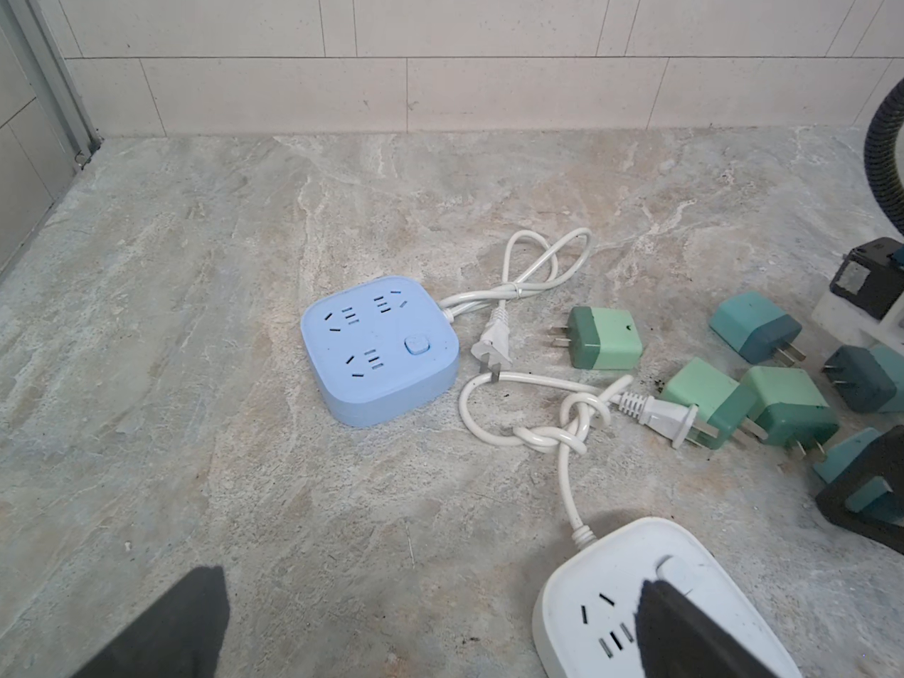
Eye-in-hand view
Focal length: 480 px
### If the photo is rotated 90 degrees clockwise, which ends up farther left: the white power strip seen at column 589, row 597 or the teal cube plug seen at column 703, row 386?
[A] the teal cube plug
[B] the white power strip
B

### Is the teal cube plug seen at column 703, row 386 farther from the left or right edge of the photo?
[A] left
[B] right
A

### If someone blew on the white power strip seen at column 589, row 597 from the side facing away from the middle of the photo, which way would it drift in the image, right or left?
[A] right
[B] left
B

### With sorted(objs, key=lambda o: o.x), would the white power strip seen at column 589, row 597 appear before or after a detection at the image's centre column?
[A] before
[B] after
B

